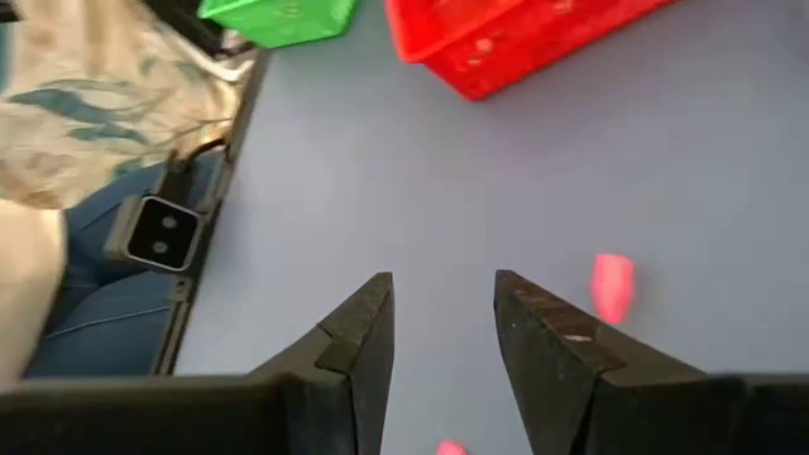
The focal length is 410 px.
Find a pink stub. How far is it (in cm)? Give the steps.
Location: (611, 288)
Edges: (592, 288), (633, 288)
Apparent span = 633 − 592 = 41 px
Actual span ≈ 1.5 cm
Distance = focal length × actual span / apparent span = 410 × 1.5 / 41 = 15.0 cm
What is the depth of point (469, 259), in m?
0.201
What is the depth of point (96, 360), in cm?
54.2
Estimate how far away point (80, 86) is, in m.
1.562
